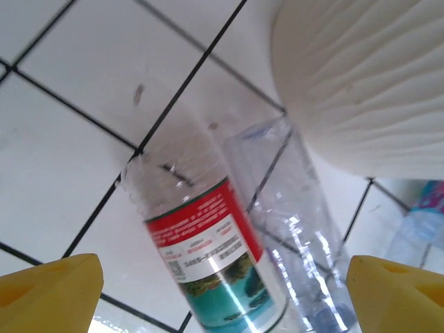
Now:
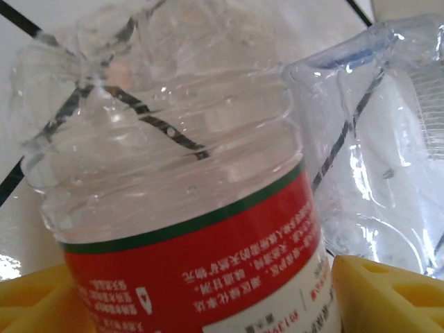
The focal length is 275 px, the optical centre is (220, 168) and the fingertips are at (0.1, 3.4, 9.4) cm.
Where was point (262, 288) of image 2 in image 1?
[202, 227]
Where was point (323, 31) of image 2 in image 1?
[251, 116]
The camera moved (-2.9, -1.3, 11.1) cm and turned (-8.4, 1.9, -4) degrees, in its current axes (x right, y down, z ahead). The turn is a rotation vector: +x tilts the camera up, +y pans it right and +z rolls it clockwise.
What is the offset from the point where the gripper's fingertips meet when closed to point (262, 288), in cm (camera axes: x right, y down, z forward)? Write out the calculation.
Same point in image 1: (202, 227)
Lens distortion: small
With the camera's turn undone = (202, 227) rotated by (8.4, -1.9, 4) degrees = (191, 184)
Shift in y = 184 - 288 = -104 px
Pixels from centre = 184 - 168 = 16 px
Depth = (focal length * move down - pixels from centre * move ahead) / shift = (275 * (-1.3) - 16 * 11.1) / (-104) = (-357.5 - 177.6) / (-104) = -535.1 / (-104) = 5.1 cm
Right of the camera = (x - centre x) * depth / focal length = (262 - 220) * 5.1 / 275 = 0.8 cm
Down from the camera = (y - centre y) * depth / focal length = (288 - 168) * 5.1 / 275 = 2.2 cm
Offset = (right, down, depth) - fingertips = (0.8, 2.2, 5.1) - (0.1, 3.4, 9.4) = (0.7, -1.2, -4.3) cm
If I closed now, would that point be between the fingertips? no
